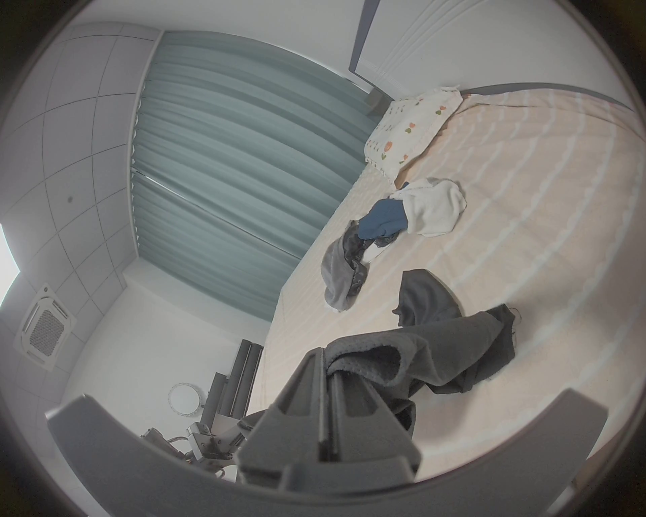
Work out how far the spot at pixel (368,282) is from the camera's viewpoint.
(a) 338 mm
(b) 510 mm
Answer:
(b) 510 mm
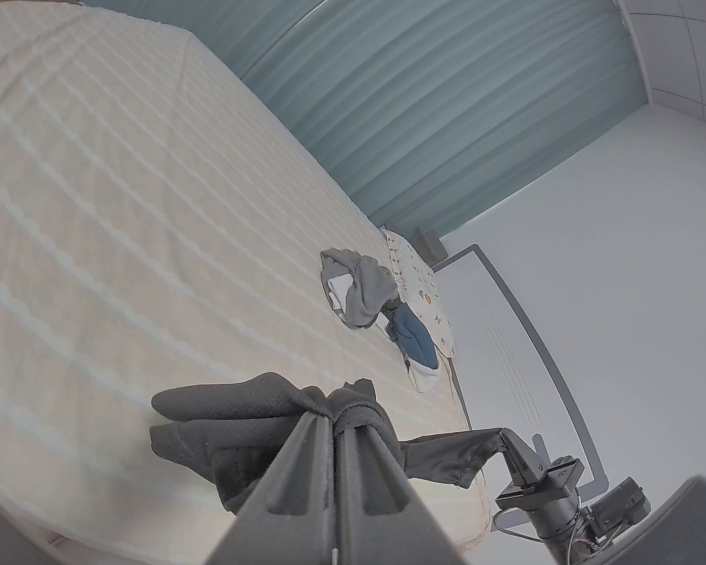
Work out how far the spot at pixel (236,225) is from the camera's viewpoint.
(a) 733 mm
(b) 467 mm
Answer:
(b) 467 mm
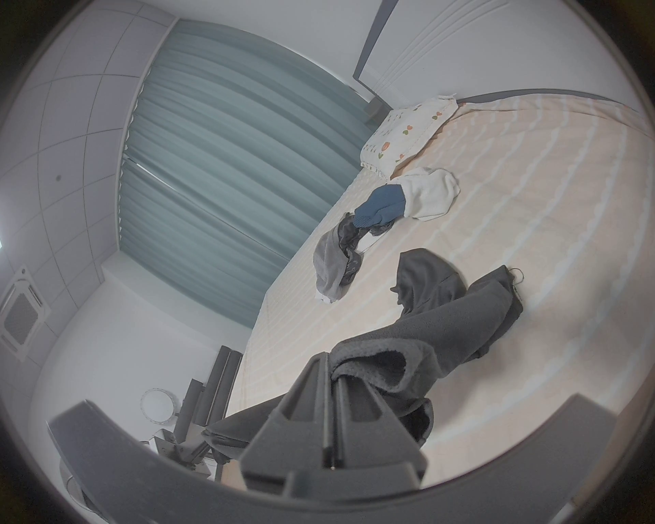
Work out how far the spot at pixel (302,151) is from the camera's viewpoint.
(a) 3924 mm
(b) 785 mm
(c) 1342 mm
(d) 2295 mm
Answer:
(c) 1342 mm
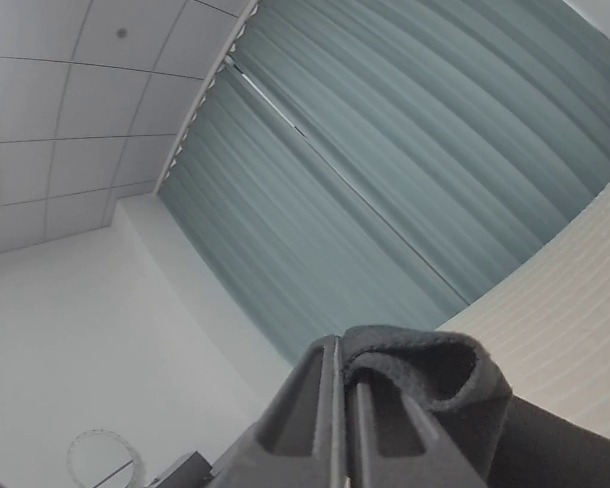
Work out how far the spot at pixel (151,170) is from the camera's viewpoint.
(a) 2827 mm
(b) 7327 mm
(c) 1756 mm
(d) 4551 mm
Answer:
(a) 2827 mm
